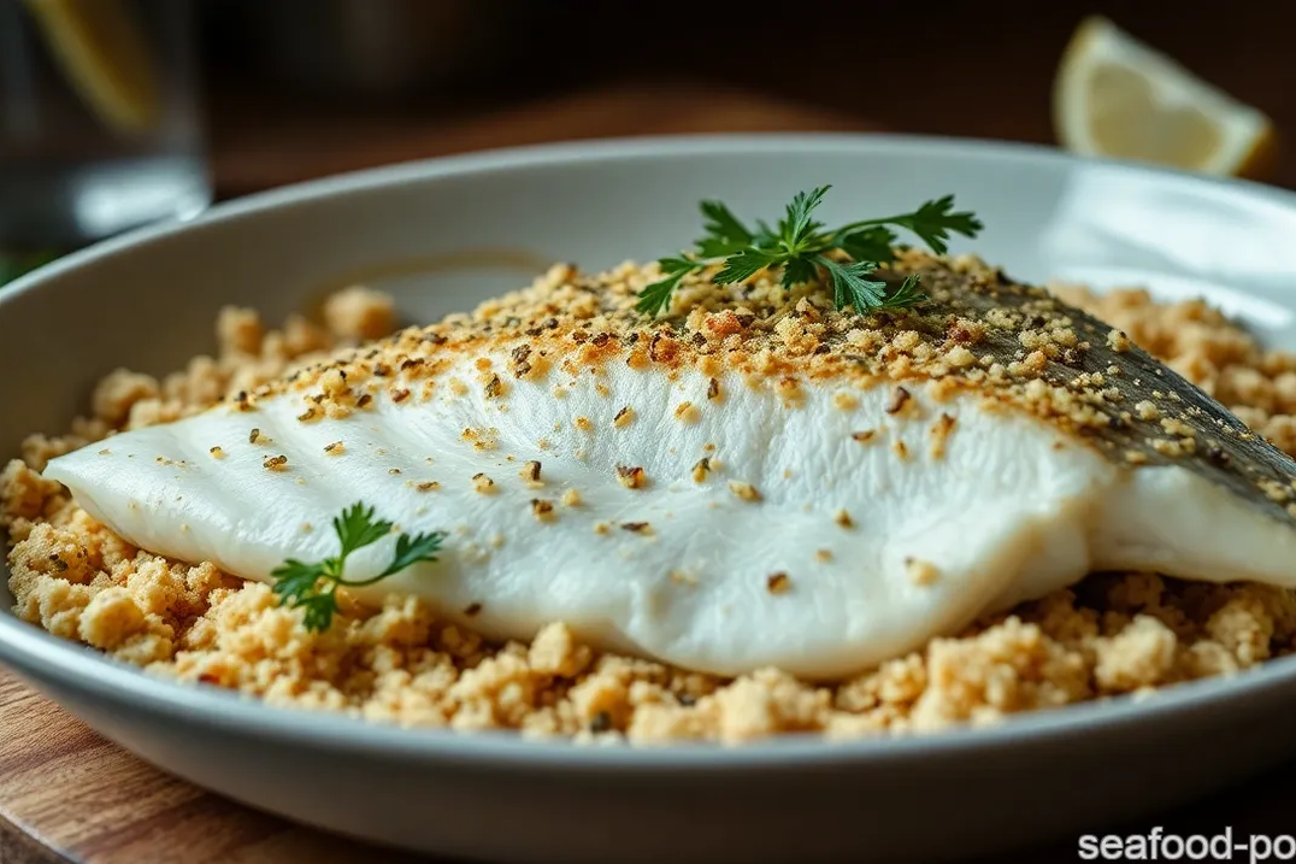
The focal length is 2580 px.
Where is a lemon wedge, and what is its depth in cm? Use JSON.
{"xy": [1153, 109], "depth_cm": 55.7}
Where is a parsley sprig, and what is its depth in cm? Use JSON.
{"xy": [812, 251], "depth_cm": 37.3}
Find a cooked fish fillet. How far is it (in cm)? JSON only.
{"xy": [735, 464], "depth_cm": 34.3}
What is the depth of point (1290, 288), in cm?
43.3
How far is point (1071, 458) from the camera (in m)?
0.326
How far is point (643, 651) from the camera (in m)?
0.326
